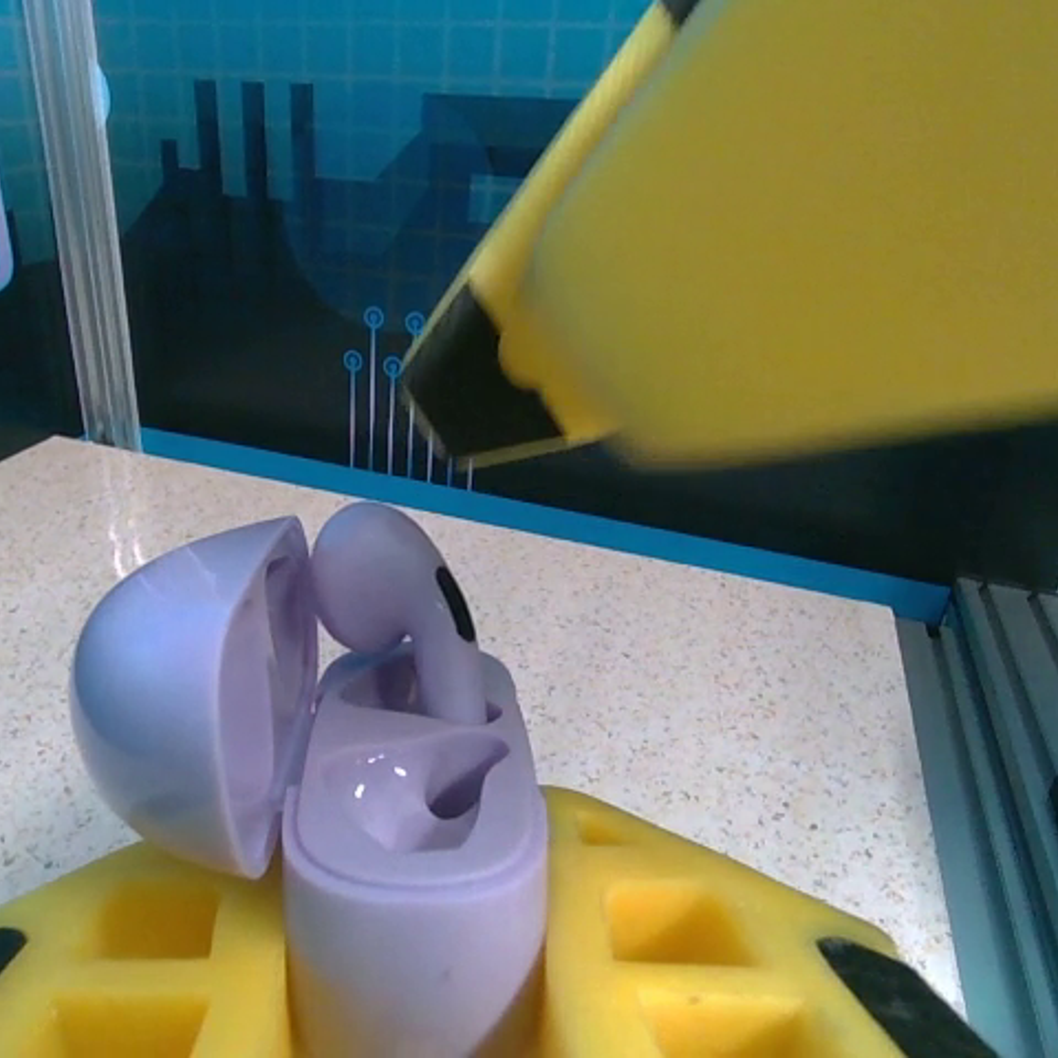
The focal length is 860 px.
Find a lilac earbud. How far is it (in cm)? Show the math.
Pixel: (395, 598)
Opposite edges: (371, 654), (452, 573)
Apparent span = √((452 − 371)² + (654 − 573)²) = 115 px
Real span ≈ 1.2 cm
Distance from the camera = focal length × real span ÷ apparent span = 860 × 1.2 ÷ 115 = 9.0 cm
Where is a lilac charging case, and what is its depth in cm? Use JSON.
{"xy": [406, 884], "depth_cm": 6.1}
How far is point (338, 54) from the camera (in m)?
0.62
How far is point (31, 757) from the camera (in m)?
0.42
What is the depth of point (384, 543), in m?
0.08
